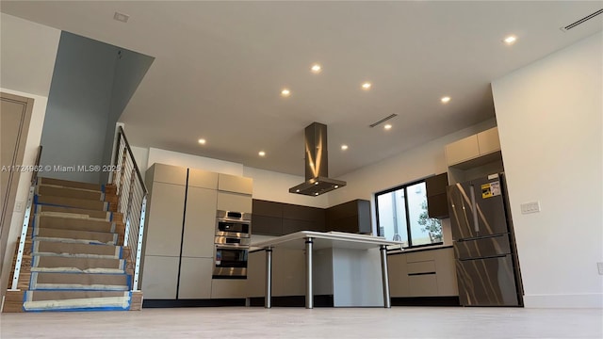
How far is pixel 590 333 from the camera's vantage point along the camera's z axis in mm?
1152

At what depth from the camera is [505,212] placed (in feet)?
14.6

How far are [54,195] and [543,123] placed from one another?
610 cm

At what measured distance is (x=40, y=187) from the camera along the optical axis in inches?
209

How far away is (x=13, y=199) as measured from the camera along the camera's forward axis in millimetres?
4168

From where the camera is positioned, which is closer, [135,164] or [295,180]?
[135,164]

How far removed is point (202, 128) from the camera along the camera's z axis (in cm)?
592

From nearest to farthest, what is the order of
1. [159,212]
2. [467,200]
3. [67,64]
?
[467,200], [159,212], [67,64]

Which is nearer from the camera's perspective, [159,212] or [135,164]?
[135,164]

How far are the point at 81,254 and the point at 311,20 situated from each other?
3.45 meters

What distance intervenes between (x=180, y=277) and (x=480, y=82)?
487 centimetres

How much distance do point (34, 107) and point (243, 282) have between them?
3784 millimetres

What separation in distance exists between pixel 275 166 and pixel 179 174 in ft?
6.59

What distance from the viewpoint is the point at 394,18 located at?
3.53m

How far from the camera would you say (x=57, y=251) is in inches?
162

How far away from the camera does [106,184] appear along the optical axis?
254 inches

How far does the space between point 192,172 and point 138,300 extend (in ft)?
9.47

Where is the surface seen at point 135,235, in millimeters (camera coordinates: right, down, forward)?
(-2301, 919, 5426)

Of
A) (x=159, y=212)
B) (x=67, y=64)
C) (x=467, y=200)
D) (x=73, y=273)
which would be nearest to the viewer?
(x=73, y=273)

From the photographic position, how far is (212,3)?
3.35 metres

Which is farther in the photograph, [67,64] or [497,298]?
[67,64]

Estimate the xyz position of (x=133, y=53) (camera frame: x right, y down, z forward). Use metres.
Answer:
(-2.29, -1.59, 5.35)

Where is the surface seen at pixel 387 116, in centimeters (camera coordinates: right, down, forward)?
(122, -75, 554)
